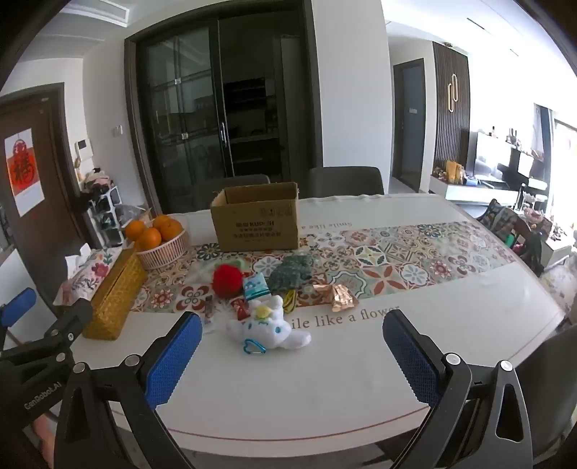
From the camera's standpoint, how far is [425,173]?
8.606ft

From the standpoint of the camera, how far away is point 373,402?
0.268 metres

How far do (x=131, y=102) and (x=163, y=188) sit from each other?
879 millimetres

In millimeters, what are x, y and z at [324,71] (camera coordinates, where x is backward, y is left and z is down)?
(-1226, -236, -1283)

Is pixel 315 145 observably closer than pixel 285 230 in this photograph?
No

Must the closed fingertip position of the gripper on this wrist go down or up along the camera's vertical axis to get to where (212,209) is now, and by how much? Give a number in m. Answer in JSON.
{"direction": "up", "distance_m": 0.140}

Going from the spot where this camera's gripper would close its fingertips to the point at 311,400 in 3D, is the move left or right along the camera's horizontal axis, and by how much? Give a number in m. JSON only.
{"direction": "right", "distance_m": 0.030}

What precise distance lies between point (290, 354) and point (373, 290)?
0.235 meters

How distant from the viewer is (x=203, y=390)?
0.976 ft

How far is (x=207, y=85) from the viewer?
129.4cm

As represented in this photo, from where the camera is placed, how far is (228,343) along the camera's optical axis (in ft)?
1.253

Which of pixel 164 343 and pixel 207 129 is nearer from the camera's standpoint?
pixel 164 343

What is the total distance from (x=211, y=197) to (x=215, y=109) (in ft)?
3.336

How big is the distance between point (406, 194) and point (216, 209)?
84.2 cm

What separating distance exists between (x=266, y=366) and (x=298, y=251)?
1.117 feet

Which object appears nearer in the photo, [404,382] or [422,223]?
[404,382]

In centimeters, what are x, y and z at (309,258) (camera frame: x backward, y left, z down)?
(-57.2, -4.6, 2.5)

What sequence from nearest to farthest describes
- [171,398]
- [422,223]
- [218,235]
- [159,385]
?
[159,385]
[171,398]
[218,235]
[422,223]

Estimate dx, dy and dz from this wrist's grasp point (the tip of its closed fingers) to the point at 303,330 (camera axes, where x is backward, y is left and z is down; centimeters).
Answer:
(-27.2, -2.1, 11.8)

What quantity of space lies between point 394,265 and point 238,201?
0.504 meters

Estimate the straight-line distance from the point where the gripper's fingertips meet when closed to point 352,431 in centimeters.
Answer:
26.7

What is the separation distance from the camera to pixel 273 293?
486mm

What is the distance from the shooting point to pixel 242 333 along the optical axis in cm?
36.8

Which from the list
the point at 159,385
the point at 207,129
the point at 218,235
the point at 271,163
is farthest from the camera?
the point at 271,163

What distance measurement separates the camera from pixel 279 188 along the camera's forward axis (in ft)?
2.180

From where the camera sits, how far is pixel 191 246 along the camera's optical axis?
678mm

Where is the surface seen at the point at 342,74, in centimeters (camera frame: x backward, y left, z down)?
(-123.9, -37.5, -127.9)
